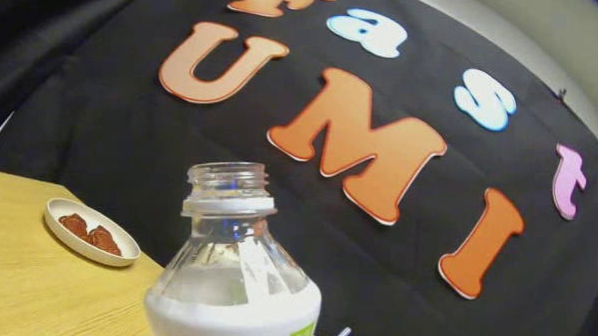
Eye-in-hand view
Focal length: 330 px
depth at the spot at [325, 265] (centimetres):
59.0
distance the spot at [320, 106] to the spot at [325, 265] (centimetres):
37.1
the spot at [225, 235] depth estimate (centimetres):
8.7
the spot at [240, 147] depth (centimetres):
65.3
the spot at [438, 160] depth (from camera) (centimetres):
67.4
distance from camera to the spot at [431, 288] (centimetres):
59.0
